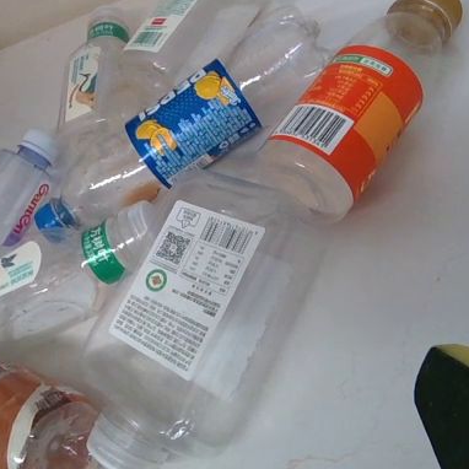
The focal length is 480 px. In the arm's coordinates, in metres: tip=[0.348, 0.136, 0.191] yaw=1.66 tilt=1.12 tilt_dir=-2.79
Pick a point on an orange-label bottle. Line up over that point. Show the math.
Orange-label bottle: pixel (361, 102)
Spot straight below the gripper: (356, 454)
Error right in the image ≈ 0.044 m
Error up in the image ≈ 0.154 m
Image right, in the arm's axes = (cos(yaw), sin(yaw)) = (cos(1.66), sin(1.66)) = (-0.089, 0.996)
Image up, in the arm's axes = (-sin(yaw), cos(yaw)) = (-0.996, -0.089)
Move = error right * image right + error up * image up = 0.044 * (-0.089, 0.996) + 0.154 * (-0.996, -0.089) = (-0.157, 0.030) m
New position = tip + move = (0.348, 0.136) + (-0.157, 0.030) = (0.191, 0.166) m
Distance to move = sqrt((-0.157)^2 + 0.030^2) = 0.160 m
Lined up before moving (within 0.02 m)? 0.160 >= 0.02, so no
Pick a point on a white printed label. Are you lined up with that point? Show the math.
White printed label: pixel (183, 286)
Spot straight below the gripper: (356, 454)
Error right in the image ≈ -0.064 m
Error up in the image ≈ 0.077 m
Image right, in the arm's axes = (cos(yaw), sin(yaw)) = (cos(1.66), sin(1.66)) = (-0.089, 0.996)
Image up, in the arm's axes = (-sin(yaw), cos(yaw)) = (-0.996, -0.089)
Move = error right * image right + error up * image up = -0.064 * (-0.089, 0.996) + 0.077 * (-0.996, -0.089) = (-0.071, -0.071) m
New position = tip + move = (0.348, 0.136) + (-0.071, -0.071) = (0.277, 0.065) m
Distance to move = sqrt((-0.071)^2 + (-0.071)^2) = 0.100 m
Lined up (within 0.02 m)? 0.100 >= 0.02, so no
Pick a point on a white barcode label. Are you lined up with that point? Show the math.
White barcode label: pixel (322, 127)
Spot straight below the gripper: (356, 454)
Error right in the image ≈ 0.023 m (measured parallel to the ground, though from here the point appears left of the landing spot)
Error up in the image ≈ 0.141 m
Image right, in the arm's axes = (cos(yaw), sin(yaw)) = (cos(1.66), sin(1.66)) = (-0.089, 0.996)
Image up, in the arm's axes = (-sin(yaw), cos(yaw)) = (-0.996, -0.089)
Move = error right * image right + error up * image up = 0.023 * (-0.089, 0.996) + 0.141 * (-0.996, -0.089) = (-0.142, 0.010) m
New position = tip + move = (0.348, 0.136) + (-0.142, 0.010) = (0.206, 0.146) m
Distance to move = sqrt((-0.142)^2 + 0.010^2) = 0.142 m
Lined up (within 0.02 m)? 0.142 >= 0.02, so no
